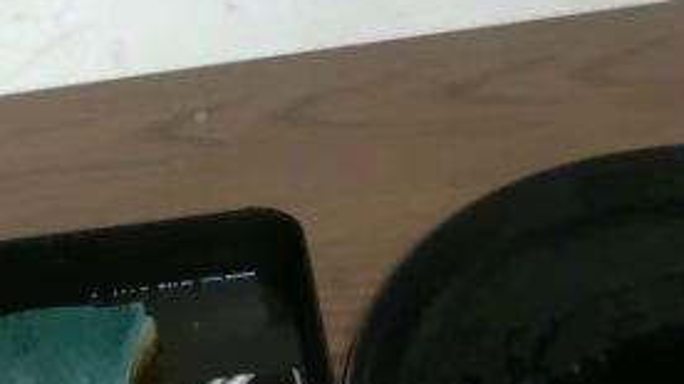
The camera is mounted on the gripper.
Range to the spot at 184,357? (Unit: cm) 34.2
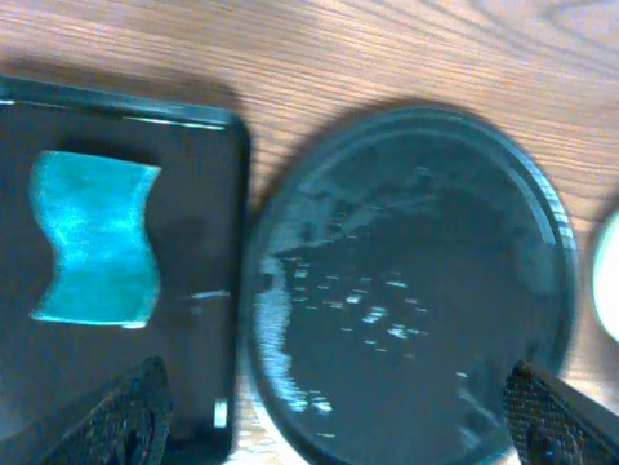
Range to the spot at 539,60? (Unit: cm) 44.5
